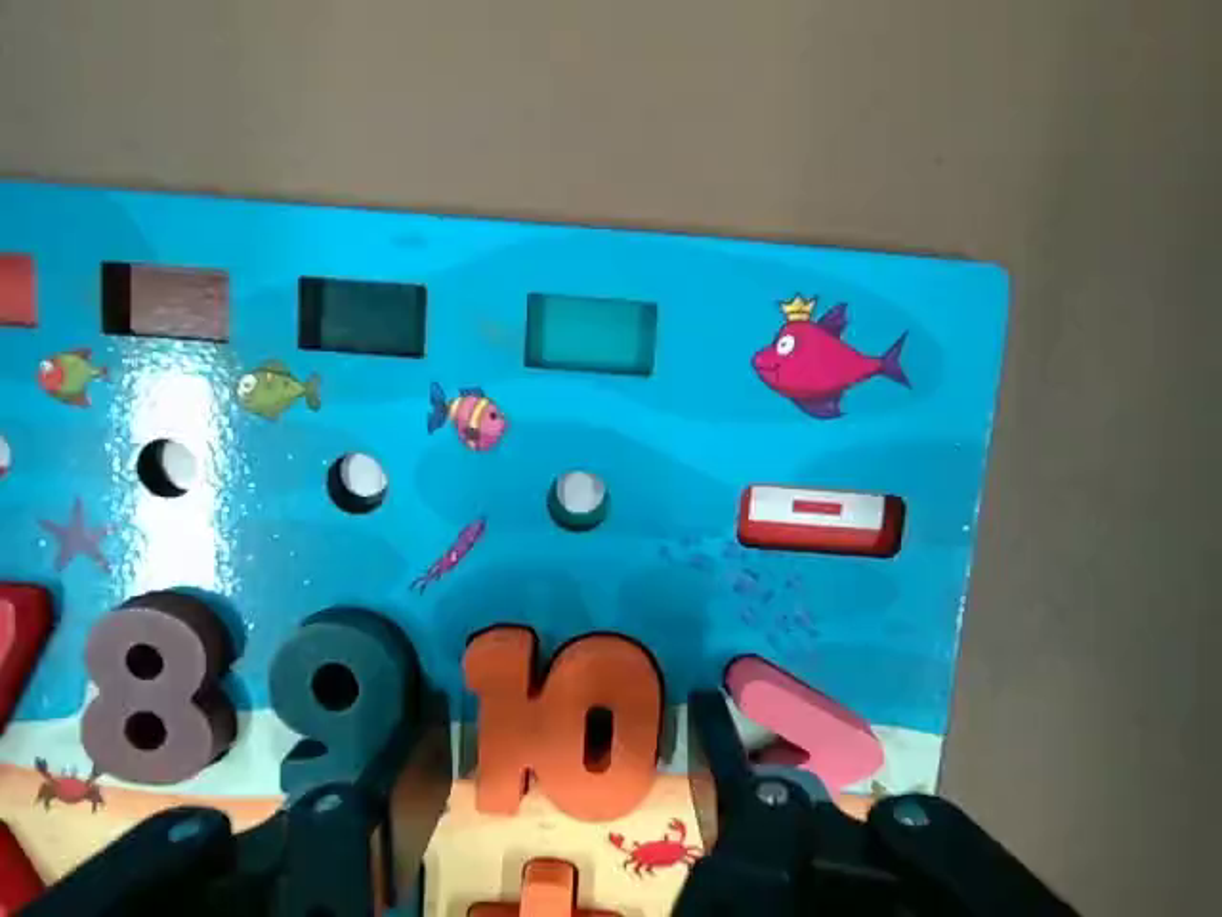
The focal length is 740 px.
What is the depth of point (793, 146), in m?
0.146
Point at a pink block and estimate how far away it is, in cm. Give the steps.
Position in the image: (837, 746)
Opposite edges: (726, 686), (874, 773)
Apparent span = √((874 − 726)² + (773 − 686)²) = 172 px
Real span ≈ 3.6 cm
Depth = focal length × real span / apparent span = 740 × 3.6 / 172 = 15.5 cm
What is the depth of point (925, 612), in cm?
15.5
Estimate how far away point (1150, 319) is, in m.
0.150
